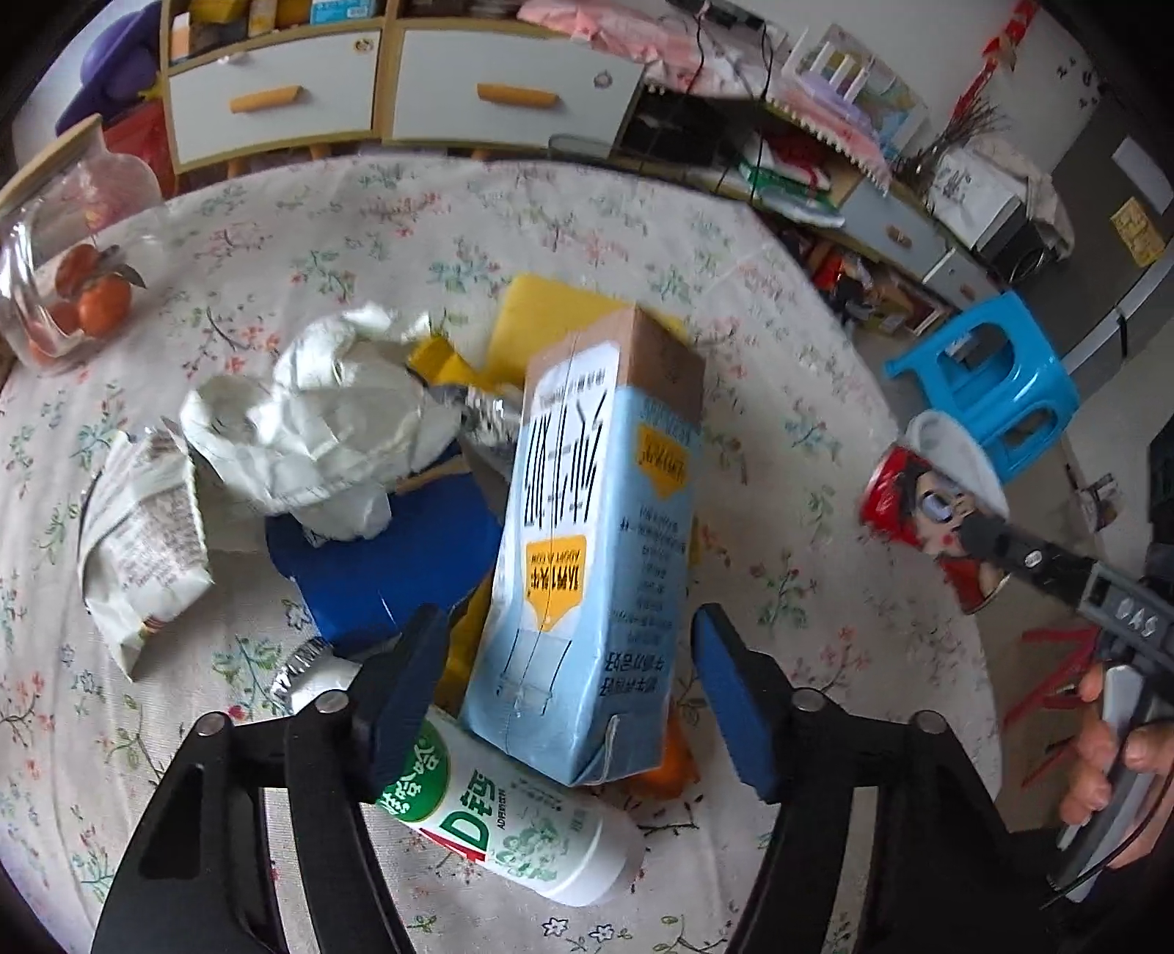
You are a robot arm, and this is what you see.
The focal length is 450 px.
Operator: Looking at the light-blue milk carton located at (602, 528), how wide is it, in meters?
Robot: 0.050 m.
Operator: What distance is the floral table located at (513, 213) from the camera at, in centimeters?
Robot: 24.9 cm.
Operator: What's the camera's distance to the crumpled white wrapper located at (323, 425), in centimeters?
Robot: 9.3 cm.
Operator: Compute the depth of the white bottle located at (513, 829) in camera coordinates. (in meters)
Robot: 0.089 m.
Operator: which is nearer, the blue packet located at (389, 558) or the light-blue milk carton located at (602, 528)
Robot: The light-blue milk carton.
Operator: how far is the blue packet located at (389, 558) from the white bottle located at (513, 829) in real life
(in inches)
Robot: 3.4 in.
